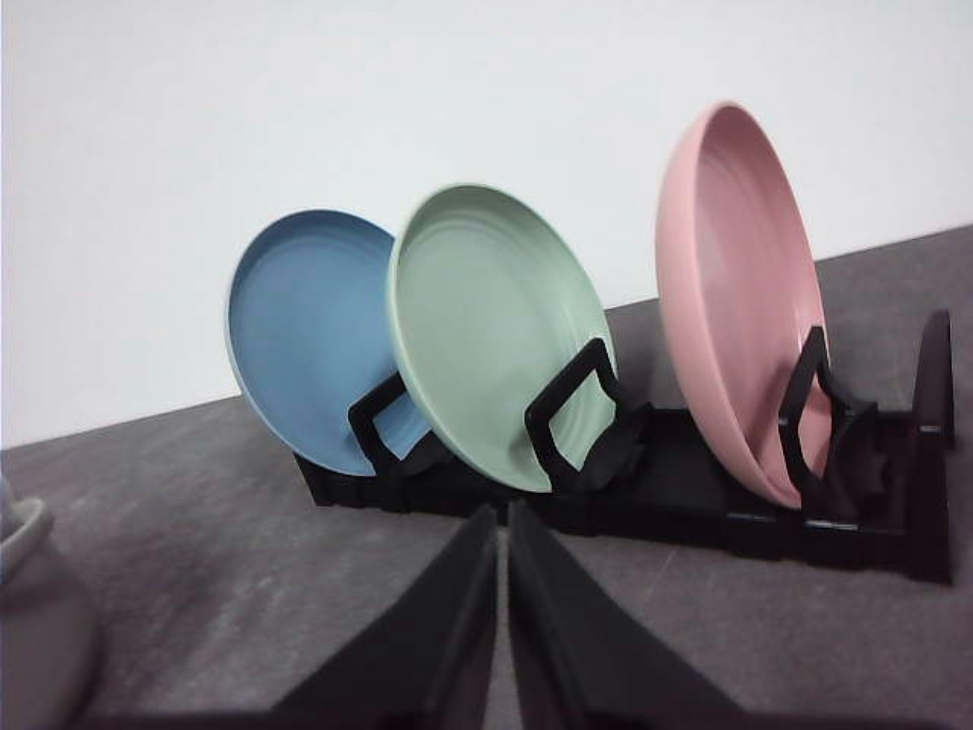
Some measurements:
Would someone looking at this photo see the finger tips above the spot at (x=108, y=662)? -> Yes.
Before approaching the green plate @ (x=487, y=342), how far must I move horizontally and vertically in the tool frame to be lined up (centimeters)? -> It's 0.8 cm to the left and 7.5 cm down in the gripper's frame.
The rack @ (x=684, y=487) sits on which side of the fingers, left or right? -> Should be right.
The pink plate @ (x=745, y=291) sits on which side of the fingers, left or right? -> Should be right.
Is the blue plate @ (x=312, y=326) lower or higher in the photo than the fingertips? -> In the photo, the blue plate @ (x=312, y=326) appears higher than the fingertips.
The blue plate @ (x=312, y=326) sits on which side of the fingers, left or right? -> Should be left.
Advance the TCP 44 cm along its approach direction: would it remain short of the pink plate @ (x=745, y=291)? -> no
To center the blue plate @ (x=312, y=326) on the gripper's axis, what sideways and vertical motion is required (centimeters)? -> Aligning the claw with the blue plate @ (x=312, y=326) in the end effector's frame takes 13.7 cm to the left and 8.5 cm down.
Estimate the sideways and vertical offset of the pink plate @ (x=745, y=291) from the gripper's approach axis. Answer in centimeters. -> The sideways and vertical offset from the gripper's axis to the pink plate @ (x=745, y=291) is 14.2 cm to the right and 3.3 cm down.
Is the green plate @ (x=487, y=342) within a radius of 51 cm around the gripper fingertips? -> yes
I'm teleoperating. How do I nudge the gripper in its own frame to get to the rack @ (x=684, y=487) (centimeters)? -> Measured from the fingertips in gripper coordinates, the rack @ (x=684, y=487) lies 10.9 cm to the right, 14.3 cm down and 24.6 cm forward.
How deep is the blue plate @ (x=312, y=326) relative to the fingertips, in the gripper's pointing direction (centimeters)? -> 37.7 cm in the pointing direction.
